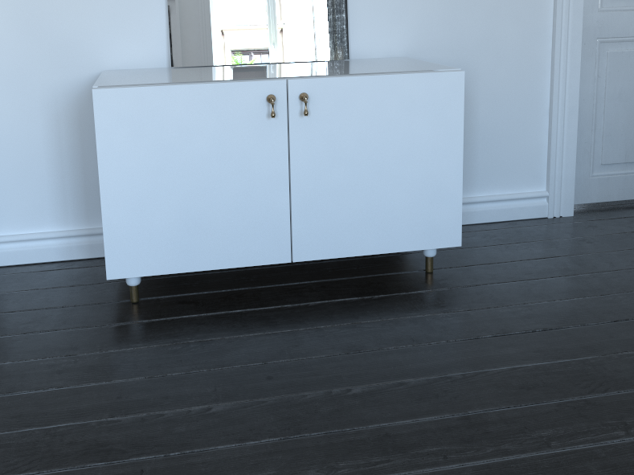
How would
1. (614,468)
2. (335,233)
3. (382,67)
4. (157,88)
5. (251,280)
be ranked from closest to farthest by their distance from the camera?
(614,468)
(157,88)
(335,233)
(251,280)
(382,67)

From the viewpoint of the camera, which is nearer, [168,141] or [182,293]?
[168,141]

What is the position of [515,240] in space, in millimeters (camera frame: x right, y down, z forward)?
(795, 7, 2919)

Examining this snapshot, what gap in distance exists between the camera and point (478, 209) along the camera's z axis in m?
3.10

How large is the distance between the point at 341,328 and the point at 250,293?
40 centimetres

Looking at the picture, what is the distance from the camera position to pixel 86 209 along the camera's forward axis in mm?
2733

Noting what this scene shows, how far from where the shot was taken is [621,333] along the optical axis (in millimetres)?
2169

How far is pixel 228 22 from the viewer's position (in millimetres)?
2588

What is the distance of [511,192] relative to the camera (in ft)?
10.3

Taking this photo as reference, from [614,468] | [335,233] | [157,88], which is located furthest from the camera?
[335,233]

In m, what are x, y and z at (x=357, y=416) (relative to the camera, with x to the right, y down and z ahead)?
(0.10, 0.42, 1.78)

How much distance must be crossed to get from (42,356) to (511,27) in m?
2.17

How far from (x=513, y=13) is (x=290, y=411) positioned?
6.34ft

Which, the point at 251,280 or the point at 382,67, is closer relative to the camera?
the point at 251,280

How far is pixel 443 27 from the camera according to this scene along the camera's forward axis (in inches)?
111

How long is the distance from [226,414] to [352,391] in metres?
0.32

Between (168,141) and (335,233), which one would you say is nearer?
(168,141)

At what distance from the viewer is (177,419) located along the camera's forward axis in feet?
5.81

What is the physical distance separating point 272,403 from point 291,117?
882mm

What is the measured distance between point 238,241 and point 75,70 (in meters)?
0.93

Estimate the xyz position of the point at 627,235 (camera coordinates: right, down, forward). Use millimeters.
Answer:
(1255, -14, 2958)

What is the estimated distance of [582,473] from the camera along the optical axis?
5.22 feet

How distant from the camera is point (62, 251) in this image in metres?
2.74
